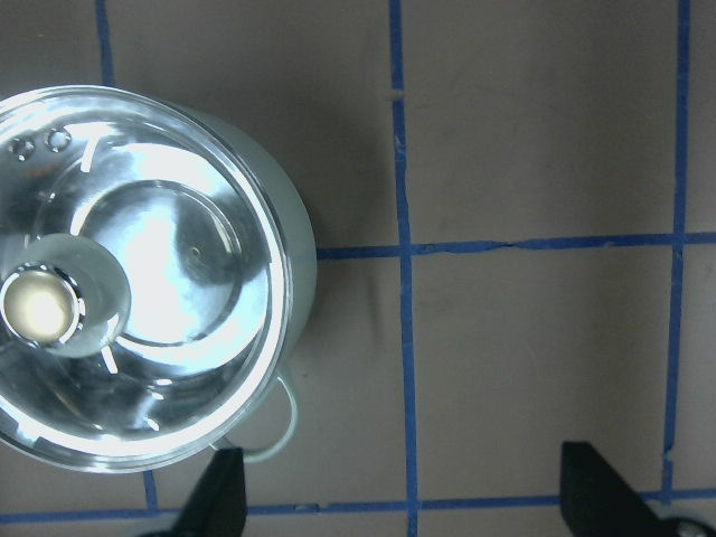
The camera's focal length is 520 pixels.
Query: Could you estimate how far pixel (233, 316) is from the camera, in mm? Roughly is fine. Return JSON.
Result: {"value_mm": 408}
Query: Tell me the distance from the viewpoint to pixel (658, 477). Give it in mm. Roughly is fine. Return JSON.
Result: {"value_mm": 479}
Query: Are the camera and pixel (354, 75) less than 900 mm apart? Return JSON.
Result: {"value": true}
